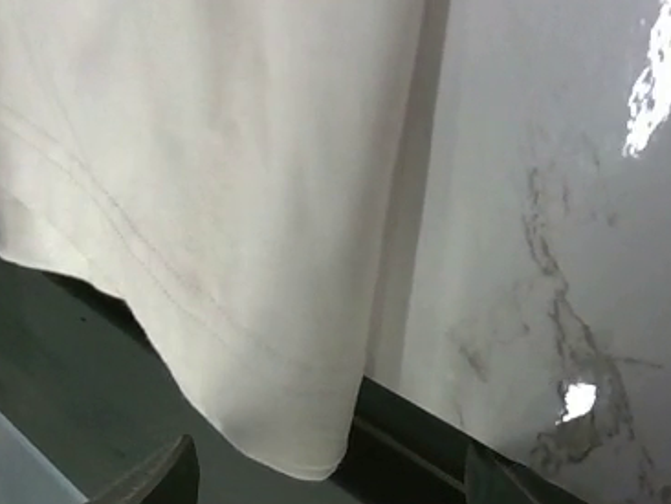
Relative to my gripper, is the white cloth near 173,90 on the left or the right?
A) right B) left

B)

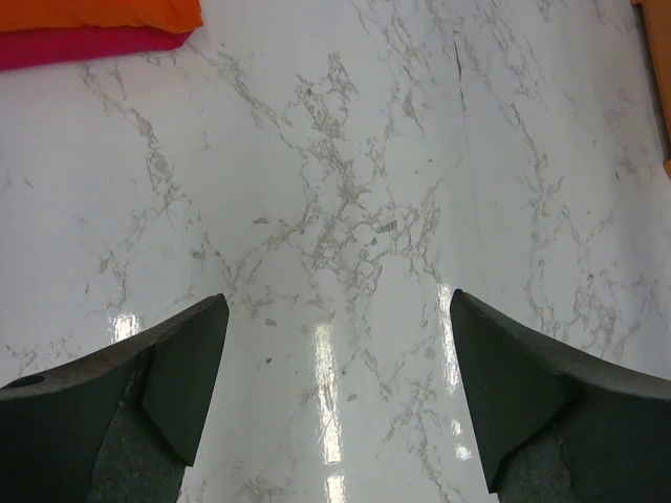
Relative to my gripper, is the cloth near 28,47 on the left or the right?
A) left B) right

A)

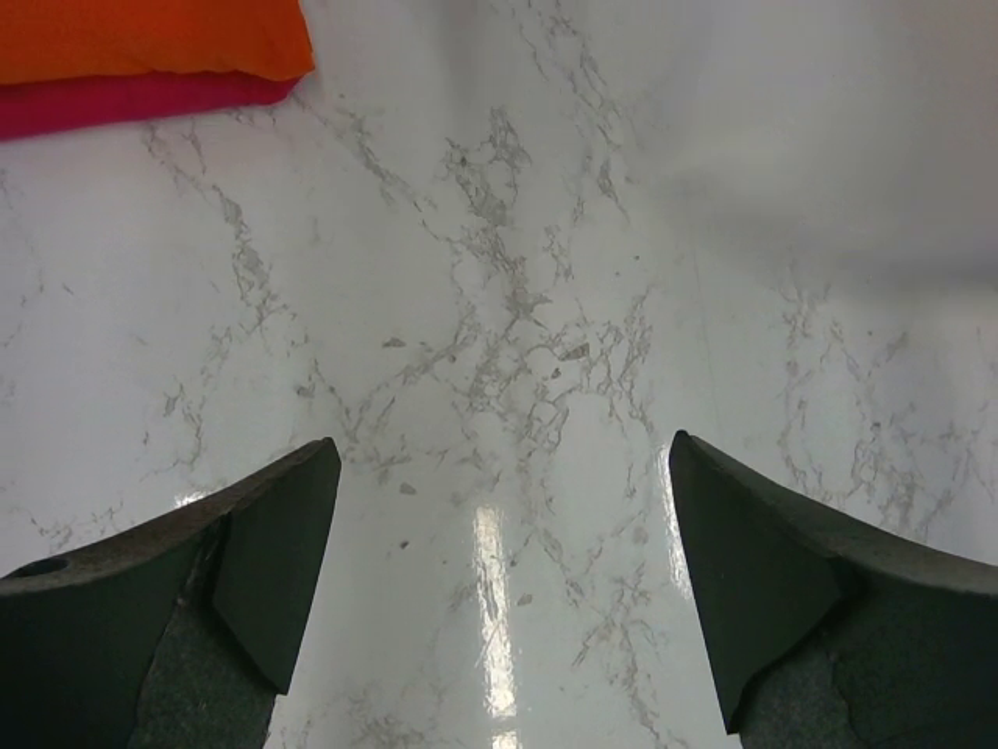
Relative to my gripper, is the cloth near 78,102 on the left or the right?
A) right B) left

B)

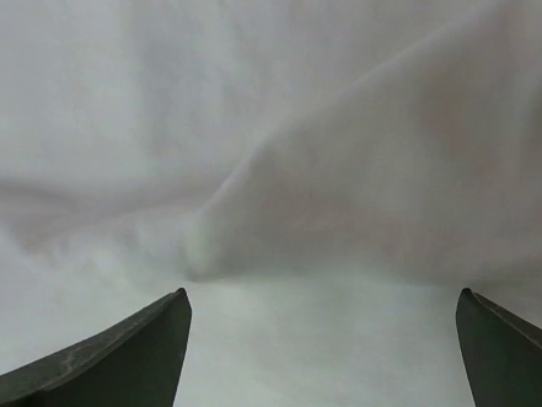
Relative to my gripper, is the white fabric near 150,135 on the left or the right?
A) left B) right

A)

